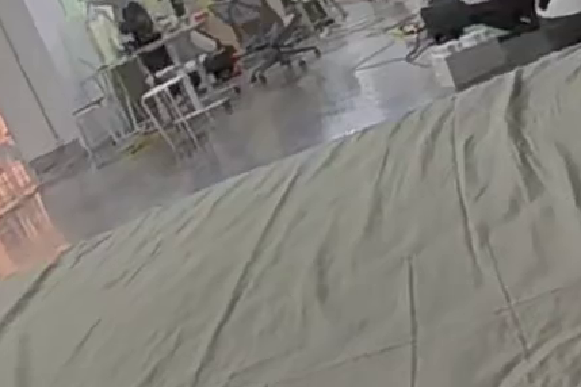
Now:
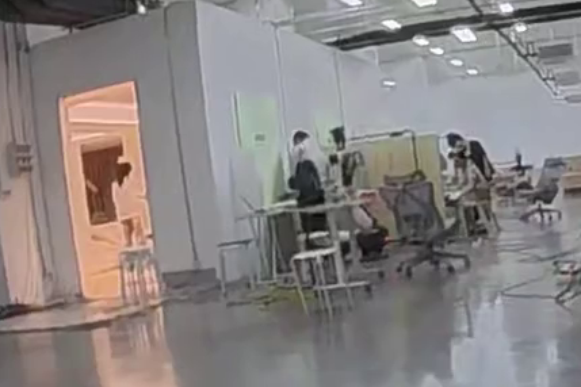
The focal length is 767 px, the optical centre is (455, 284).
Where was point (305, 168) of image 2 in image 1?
[133, 10]
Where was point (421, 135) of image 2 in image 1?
out of view
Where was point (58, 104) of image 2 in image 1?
out of view
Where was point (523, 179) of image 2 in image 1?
out of view
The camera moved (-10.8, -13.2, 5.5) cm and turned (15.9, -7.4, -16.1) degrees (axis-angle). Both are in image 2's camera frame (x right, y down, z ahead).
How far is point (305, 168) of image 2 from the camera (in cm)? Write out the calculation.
Match in image 1: (133, 10)
Lens distortion: too large to triangulate
Estimated depth ≈ 663.3 cm
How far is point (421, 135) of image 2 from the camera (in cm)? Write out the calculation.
Match in image 1: out of view, so can't triangulate
Estimated depth ≈ 734.3 cm
